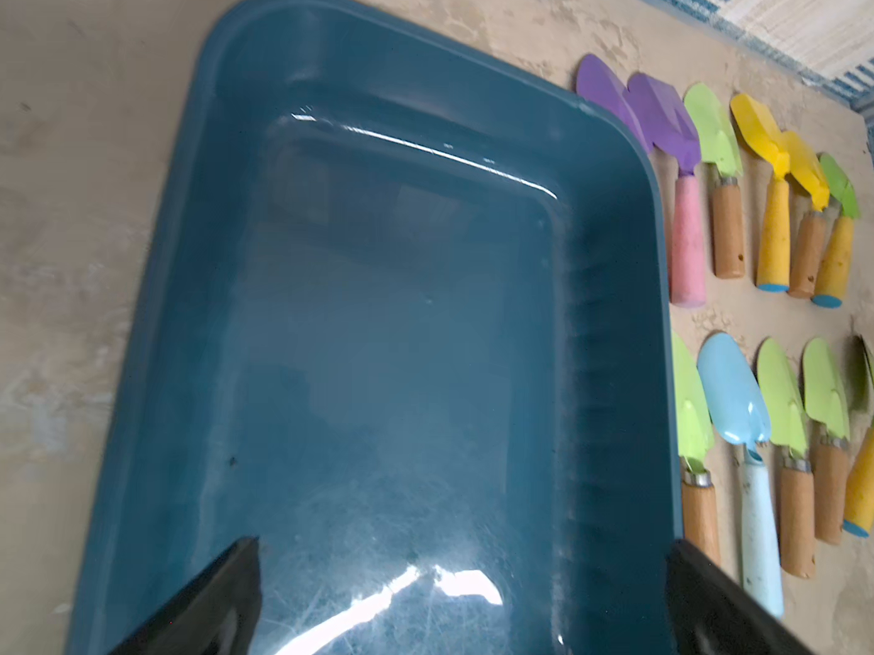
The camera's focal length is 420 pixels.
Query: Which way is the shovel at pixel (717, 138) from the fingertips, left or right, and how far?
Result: right 23.7 cm
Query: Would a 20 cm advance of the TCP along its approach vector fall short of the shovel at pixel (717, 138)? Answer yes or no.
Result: yes
